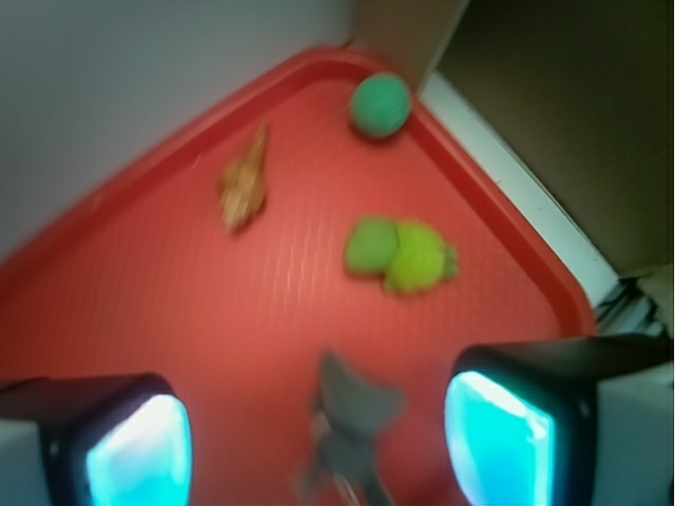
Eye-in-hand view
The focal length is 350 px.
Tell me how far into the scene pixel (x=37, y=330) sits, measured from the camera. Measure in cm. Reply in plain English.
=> The distance between the lens and pixel (x=37, y=330) is 22.5 cm.
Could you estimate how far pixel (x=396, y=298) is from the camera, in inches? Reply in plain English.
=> Pixel (x=396, y=298) lies at roughly 9.2 in from the camera.
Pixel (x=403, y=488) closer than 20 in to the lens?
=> yes
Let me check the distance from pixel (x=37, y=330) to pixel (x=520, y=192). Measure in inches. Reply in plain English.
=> The distance from pixel (x=37, y=330) to pixel (x=520, y=192) is 14.2 in.
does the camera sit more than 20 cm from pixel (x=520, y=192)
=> yes
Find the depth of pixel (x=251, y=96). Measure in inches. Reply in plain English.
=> The camera is separated from pixel (x=251, y=96) by 9.7 in.
